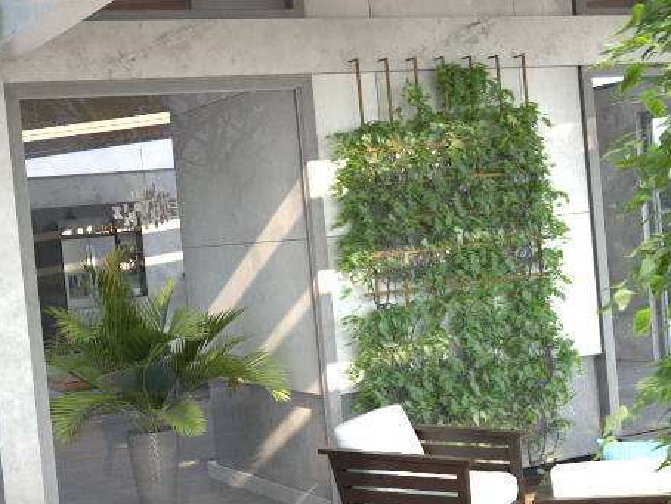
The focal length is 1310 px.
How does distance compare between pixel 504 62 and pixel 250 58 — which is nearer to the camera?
pixel 250 58

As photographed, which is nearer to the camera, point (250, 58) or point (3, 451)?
point (3, 451)

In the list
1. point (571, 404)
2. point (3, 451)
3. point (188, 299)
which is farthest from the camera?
point (571, 404)

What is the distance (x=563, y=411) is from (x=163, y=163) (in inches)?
126

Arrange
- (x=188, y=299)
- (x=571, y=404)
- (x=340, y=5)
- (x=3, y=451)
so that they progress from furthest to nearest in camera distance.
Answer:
(x=571, y=404) > (x=340, y=5) > (x=188, y=299) > (x=3, y=451)

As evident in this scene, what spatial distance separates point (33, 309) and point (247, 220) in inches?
53.3

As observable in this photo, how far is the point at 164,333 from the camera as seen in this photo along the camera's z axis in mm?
7311

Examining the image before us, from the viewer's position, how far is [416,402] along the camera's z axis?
309 inches

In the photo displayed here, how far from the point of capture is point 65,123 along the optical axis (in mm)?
7080

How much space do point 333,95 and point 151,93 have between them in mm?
1135

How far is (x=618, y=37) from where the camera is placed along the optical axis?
8788 mm

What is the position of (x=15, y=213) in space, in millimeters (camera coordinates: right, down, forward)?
(-1683, -202, 6884)

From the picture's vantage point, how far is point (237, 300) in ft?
24.7

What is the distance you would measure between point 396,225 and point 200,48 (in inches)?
61.5

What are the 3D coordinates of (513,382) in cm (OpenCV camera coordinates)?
(112, 82, 824)

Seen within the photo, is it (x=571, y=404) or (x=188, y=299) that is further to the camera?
(x=571, y=404)

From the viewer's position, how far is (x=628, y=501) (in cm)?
486

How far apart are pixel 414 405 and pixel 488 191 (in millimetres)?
1416

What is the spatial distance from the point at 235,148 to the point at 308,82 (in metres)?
0.60

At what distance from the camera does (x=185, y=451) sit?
7351mm

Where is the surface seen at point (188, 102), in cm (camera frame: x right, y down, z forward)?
(-83, -84, 741)

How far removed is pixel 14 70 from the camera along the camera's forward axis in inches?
272

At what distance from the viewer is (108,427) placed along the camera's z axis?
23.5 ft
